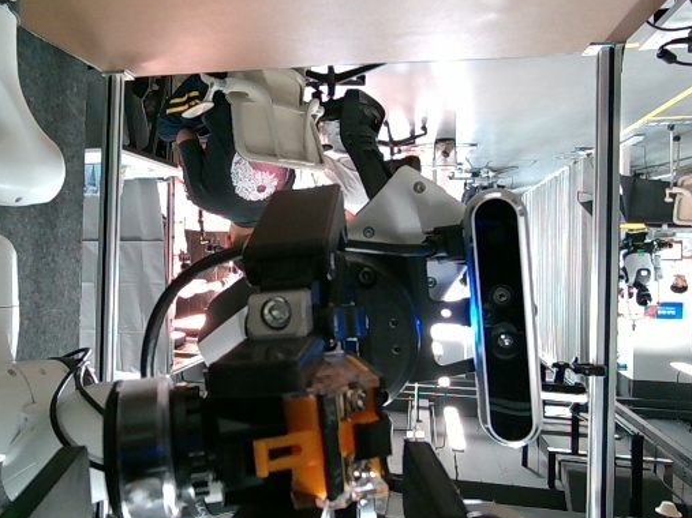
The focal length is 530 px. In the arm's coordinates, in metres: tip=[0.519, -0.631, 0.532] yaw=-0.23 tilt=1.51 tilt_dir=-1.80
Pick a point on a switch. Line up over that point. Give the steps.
Switch: pixel (313, 455)
Going straight down, the gripper lands: above the picture
Gap right in the picture ~ 0.020 m
Gap up in the picture ~ -0.021 m
Picture right, in the arm's axes = (cos(yaw), sin(yaw)) = (cos(-0.23), sin(-0.23)) = (0.974, -0.228)
Picture up, in the arm's axes = (-sin(yaw), cos(yaw)) = (0.228, 0.974)
Move = gap right * picture right + gap up * picture up = 0.020 * (0.974, -0.228) + (-0.021) * (0.228, 0.974) = (0.015, -0.025) m
Target = tip + move = (0.519, -0.631) + (0.015, -0.025) = (0.534, -0.656) m
Length of the move = sqrt(0.015**2 + (-0.025)**2) = 0.029 m
Lined up already (within 0.02 m)? 0.029 >= 0.02, so no
